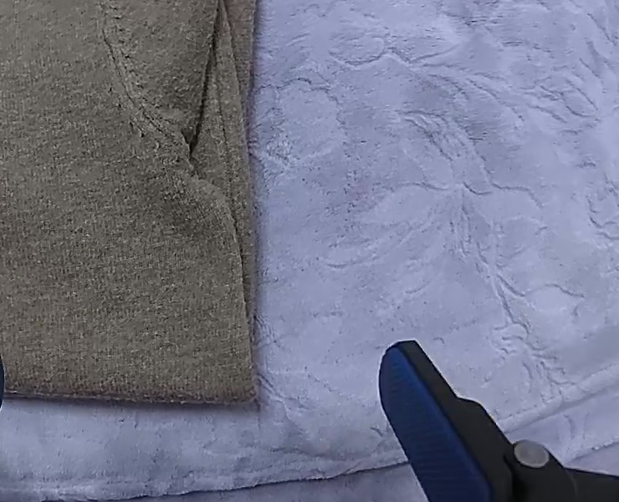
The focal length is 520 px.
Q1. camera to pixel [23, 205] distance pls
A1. about 169 mm

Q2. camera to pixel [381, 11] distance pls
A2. about 230 mm

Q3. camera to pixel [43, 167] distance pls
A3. about 174 mm

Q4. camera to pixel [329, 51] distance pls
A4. about 225 mm

